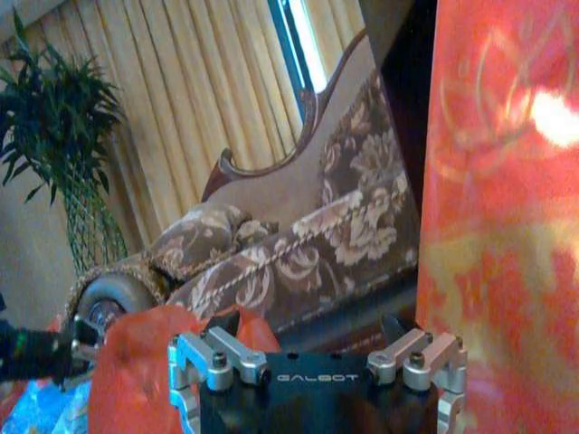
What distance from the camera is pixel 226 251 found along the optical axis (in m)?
1.189

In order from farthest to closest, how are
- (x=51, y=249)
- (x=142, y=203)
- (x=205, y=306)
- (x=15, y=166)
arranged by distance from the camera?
(x=142, y=203), (x=51, y=249), (x=15, y=166), (x=205, y=306)

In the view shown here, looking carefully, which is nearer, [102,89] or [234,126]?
[102,89]

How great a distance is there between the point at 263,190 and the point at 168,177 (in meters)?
1.176

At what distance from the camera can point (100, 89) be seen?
2008 mm

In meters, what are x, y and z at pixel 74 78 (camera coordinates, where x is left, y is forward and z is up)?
(1.382, 1.850, 0.689)

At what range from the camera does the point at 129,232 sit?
8.633 feet

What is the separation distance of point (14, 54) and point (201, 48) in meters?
1.154

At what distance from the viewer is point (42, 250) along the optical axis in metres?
2.177

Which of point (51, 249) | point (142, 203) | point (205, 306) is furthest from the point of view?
point (142, 203)

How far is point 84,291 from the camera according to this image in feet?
3.381

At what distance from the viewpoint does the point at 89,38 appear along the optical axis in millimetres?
2455

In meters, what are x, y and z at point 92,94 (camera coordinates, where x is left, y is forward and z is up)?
(1.342, 1.959, 0.648)

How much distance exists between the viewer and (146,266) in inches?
43.07

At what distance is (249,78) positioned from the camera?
93.50 inches

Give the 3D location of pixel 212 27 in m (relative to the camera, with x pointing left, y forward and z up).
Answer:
(0.647, 2.357, 1.181)

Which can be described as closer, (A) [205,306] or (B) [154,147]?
(A) [205,306]

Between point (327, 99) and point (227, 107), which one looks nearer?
point (327, 99)

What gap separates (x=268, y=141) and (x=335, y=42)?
0.784 m

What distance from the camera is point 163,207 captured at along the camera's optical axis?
2603mm

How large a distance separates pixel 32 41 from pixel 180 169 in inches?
57.98

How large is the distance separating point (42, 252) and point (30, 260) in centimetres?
9.5

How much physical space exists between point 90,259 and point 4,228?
59.0cm
